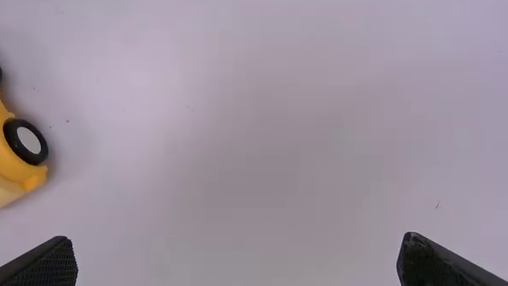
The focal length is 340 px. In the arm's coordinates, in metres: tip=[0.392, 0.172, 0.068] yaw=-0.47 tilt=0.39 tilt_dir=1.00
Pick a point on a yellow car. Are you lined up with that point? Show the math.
Yellow car: at (2, 150)
Spot straight below the gripper: (228, 179)
Error right in the image ~ -0.111 m
Error up in the image ~ 0.022 m
Image right, in the arm's axes = (cos(yaw), sin(yaw)) = (cos(-0.47), sin(-0.47)) = (0.892, -0.453)
Image up, in the arm's axes = (-sin(yaw), cos(yaw)) = (0.453, 0.892)
Move = error right * image right + error up * image up = -0.111 * (0.892, -0.453) + 0.022 * (0.453, 0.892) = (-0.089, 0.070) m
Goal = tip + move = (0.392, 0.172) + (-0.089, 0.070) = (0.303, 0.242) m
Distance to move = sqrt((-0.089)**2 + 0.070**2) = 0.113 m
Lined up (within 0.02 m)? 0.113 >= 0.02, so no
